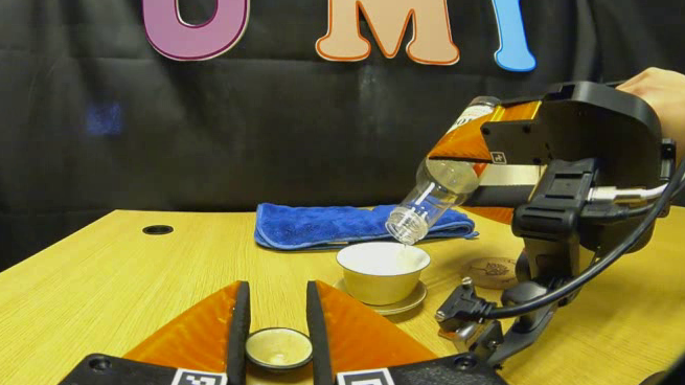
<question>The wooden table located at (x=60, y=300): more than 6 in from the lens or not?
[a] Yes [b] No</question>
<answer>[a] Yes</answer>
<question>As seen in the photo, which lies farther from the camera: point (x=317, y=330) or point (x=76, y=45)?
[a] point (x=317, y=330) [b] point (x=76, y=45)</question>
<answer>[b] point (x=76, y=45)</answer>
<question>what is distance of point (x=64, y=131) to the camera
[a] 33.0 in [b] 18.6 in [c] 58.7 in [d] 104.3 in</question>
<answer>[b] 18.6 in</answer>
<question>Please tell me whether point (x=381, y=361) or the folded blue cloth located at (x=343, y=224) is farther from the camera.
[a] the folded blue cloth located at (x=343, y=224) [b] point (x=381, y=361)</question>
<answer>[a] the folded blue cloth located at (x=343, y=224)</answer>
<question>What's the z-distance of point (x=0, y=60) from the camera?
[a] 12.8 in [b] 21.8 in [c] 7.5 in [d] 4.4 in</question>
<answer>[a] 12.8 in</answer>
<question>Measure the folded blue cloth located at (x=343, y=224) to the wooden table located at (x=60, y=300), straight line.
[a] 14.2 in [b] 9.2 in [c] 22.0 in [d] 6.0 in</question>
<answer>[a] 14.2 in</answer>
<question>Guess how far point (x=43, y=197) is from the lens.
[a] 12.1 in [b] 8.1 in [c] 18.1 in</question>
<answer>[c] 18.1 in</answer>
